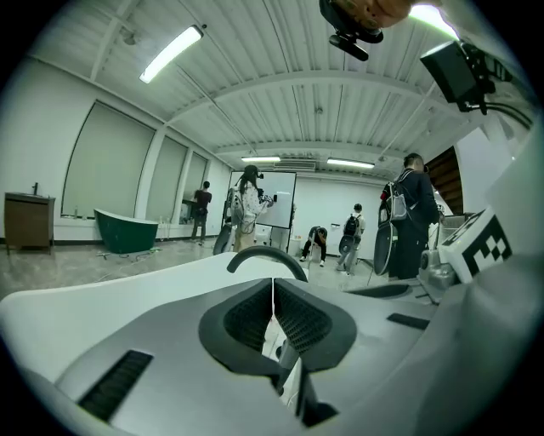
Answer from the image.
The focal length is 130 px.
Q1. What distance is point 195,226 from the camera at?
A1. ~4.07m

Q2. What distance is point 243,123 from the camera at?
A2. ~2.96m

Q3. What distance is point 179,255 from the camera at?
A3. ~2.65m

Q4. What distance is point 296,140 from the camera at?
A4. ~3.57m

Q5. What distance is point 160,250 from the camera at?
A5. ~2.59m

